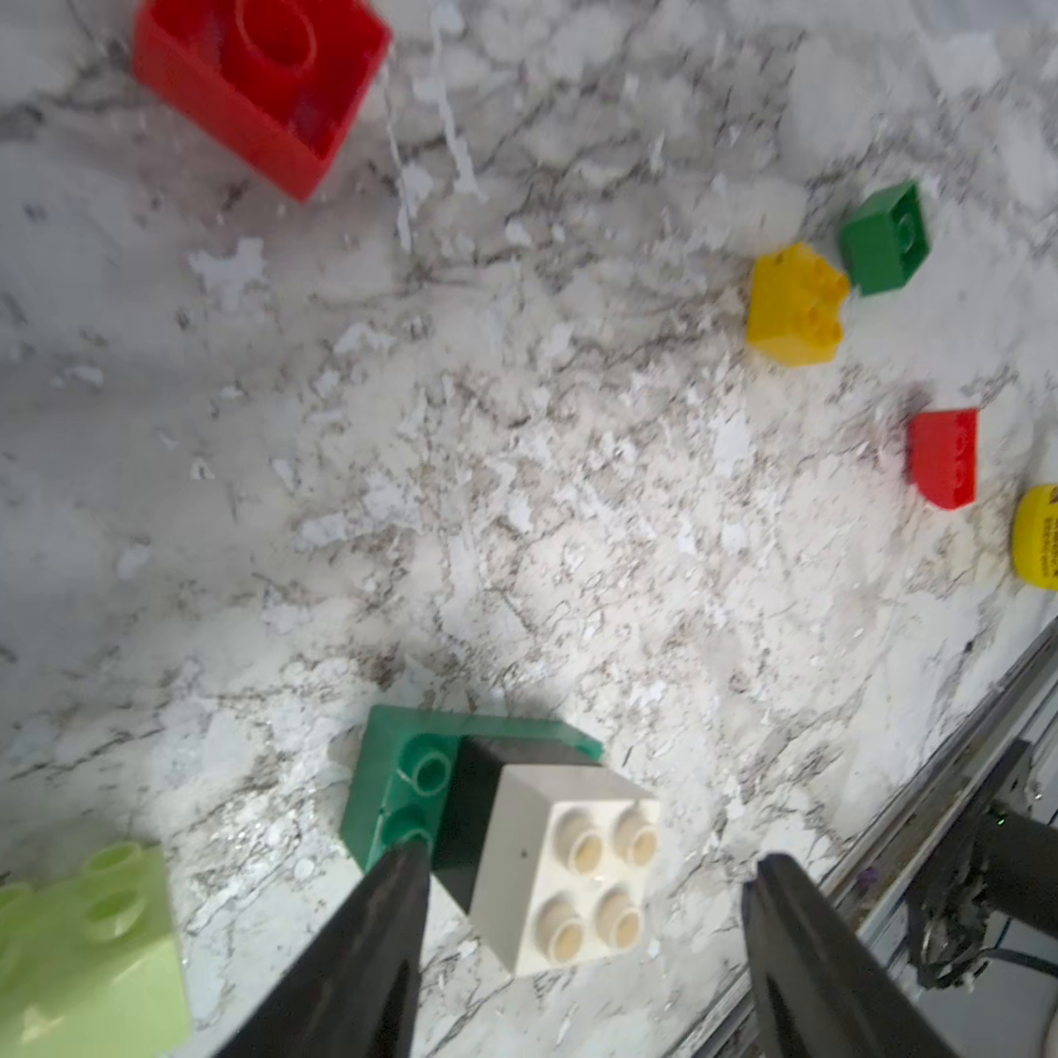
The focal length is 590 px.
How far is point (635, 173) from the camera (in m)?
0.188
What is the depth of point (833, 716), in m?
0.295
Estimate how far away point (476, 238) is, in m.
0.157
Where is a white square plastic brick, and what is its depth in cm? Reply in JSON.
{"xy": [570, 831], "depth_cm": 11.9}
